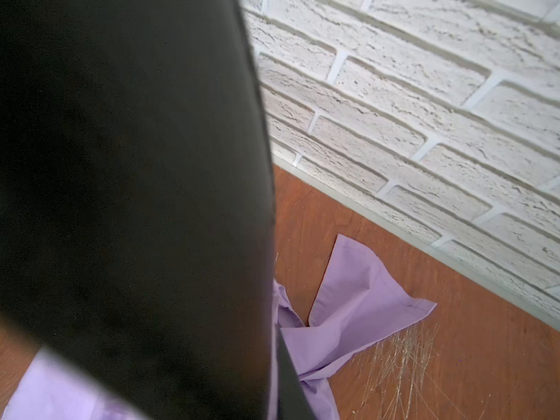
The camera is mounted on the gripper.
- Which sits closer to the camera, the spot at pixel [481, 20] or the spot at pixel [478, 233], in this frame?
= spot at pixel [481, 20]
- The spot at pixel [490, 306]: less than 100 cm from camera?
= Yes
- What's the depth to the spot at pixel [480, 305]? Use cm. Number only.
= 45.3
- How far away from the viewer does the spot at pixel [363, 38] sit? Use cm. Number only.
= 30.7
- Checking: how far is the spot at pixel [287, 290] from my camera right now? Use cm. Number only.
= 36.6
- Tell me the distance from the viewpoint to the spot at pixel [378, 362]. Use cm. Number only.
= 35.5
